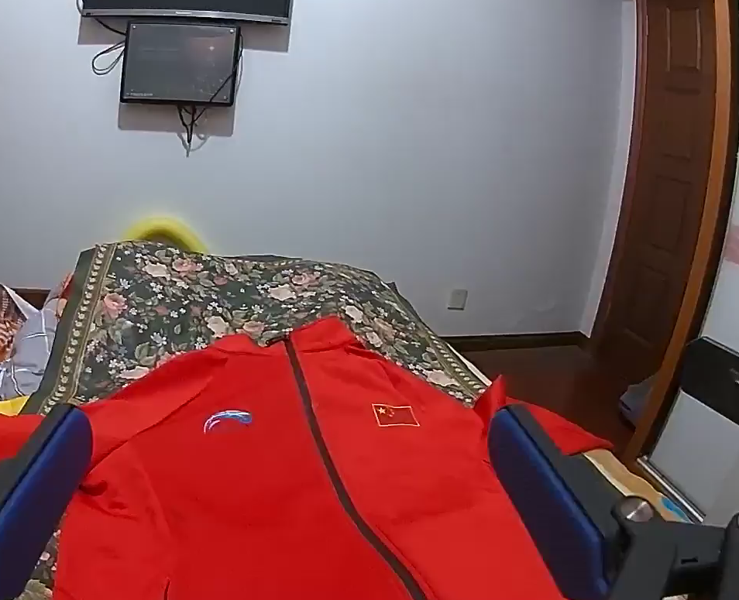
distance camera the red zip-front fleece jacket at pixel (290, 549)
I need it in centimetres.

I'd estimate 35.6 centimetres.

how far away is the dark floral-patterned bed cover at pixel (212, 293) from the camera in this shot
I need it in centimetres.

It's about 90.9 centimetres away.

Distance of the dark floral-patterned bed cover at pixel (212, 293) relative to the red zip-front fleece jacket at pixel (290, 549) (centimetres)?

Roughly 64.6 centimetres.

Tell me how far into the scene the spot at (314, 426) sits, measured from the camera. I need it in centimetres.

That's 55.1 centimetres.

